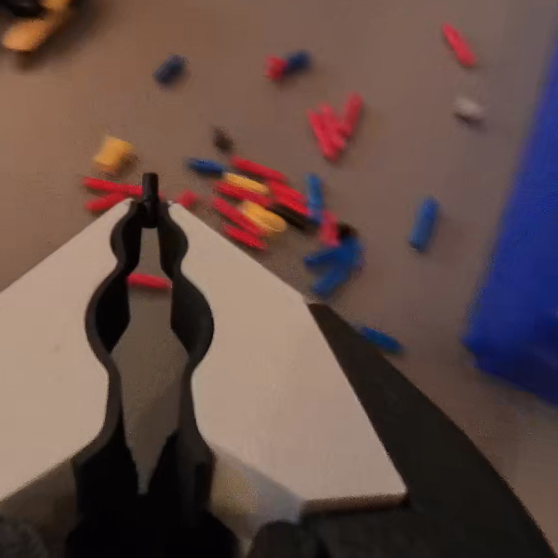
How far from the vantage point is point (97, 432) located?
69 mm

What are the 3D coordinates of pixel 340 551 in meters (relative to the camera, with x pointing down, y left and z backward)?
(0.031, -0.006, -0.063)

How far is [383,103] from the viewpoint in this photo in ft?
0.857

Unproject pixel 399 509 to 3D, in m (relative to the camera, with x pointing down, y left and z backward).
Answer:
(0.028, -0.013, -0.070)

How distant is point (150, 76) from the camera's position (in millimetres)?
236

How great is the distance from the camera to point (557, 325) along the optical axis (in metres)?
0.176

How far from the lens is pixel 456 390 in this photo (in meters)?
0.217

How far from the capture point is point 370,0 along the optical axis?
0.933ft

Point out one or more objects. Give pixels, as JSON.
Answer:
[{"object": "black pin", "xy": [148, 188]}]

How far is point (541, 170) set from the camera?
23.3 cm

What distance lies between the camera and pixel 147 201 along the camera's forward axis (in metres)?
0.141
